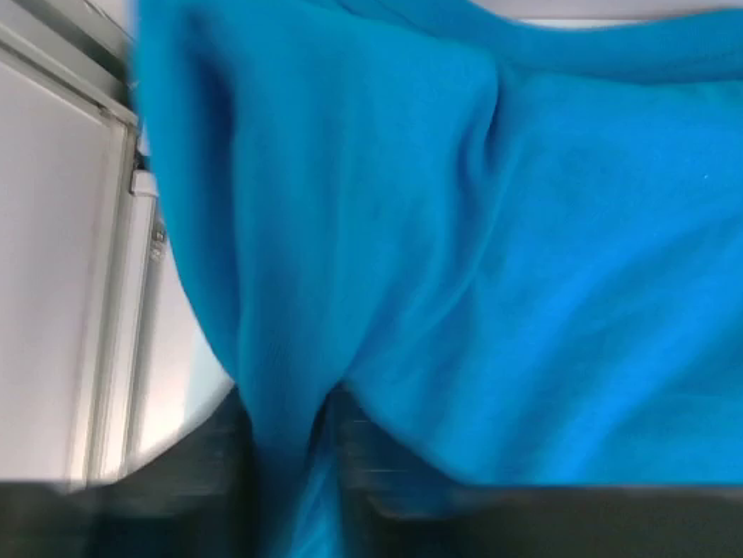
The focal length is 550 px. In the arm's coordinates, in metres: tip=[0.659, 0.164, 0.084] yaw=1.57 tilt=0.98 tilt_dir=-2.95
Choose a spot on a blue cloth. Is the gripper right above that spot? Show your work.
Blue cloth: pixel (466, 214)
Where the gripper would land: (289, 385)
Error right in the picture ≈ 0.048 m
Error up in the picture ≈ 0.050 m
Picture right, in the arm's axes = (cos(yaw), sin(yaw)) = (cos(1.57), sin(1.57)) = (0.001, 1.000)
Picture up, in the arm's axes = (-sin(yaw), cos(yaw)) = (-1.000, 0.001)
Move = error right * picture right + error up * picture up = 0.048 * (0.001, 1.000) + 0.050 * (-1.000, 0.001) = (-0.050, 0.048) m
Target = tip + move = (0.659, 0.164) + (-0.050, 0.048) = (0.609, 0.212) m
Distance to move = sqrt((-0.050)^2 + 0.048^2) = 0.069 m
Lined up (within 0.02 m)? 0.069 >= 0.02, so no
